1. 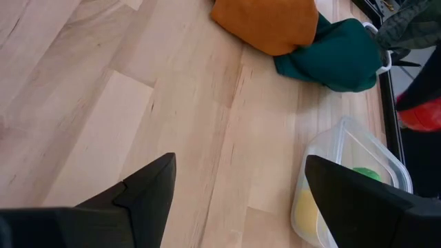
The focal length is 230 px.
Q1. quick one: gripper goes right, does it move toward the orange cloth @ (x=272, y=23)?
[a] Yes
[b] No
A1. a

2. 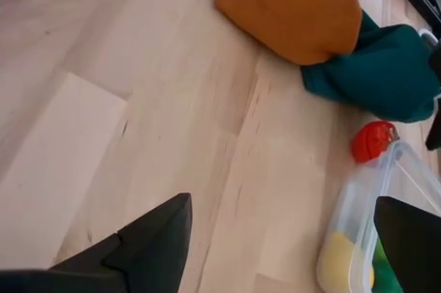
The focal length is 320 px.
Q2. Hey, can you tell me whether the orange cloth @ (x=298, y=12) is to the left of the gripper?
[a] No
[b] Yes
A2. a

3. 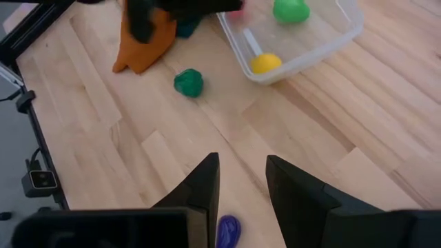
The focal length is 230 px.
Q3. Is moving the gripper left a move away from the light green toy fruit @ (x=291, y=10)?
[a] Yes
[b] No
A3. a

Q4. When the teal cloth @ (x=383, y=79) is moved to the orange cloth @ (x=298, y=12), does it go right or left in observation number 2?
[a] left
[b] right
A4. a

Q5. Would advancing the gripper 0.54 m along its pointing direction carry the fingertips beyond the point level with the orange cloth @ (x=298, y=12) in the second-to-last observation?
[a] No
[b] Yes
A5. b

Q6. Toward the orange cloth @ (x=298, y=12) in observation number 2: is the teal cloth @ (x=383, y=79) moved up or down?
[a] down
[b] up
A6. b

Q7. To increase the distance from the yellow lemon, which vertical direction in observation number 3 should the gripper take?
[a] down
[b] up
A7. a

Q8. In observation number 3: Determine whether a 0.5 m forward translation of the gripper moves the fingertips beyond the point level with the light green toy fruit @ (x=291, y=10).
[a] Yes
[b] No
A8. a

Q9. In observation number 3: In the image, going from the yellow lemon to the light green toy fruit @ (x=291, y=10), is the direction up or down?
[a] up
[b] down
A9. a

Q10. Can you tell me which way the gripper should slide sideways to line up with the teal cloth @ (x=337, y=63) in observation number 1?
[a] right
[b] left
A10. a

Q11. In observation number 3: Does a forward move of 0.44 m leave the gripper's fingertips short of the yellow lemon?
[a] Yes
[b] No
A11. b

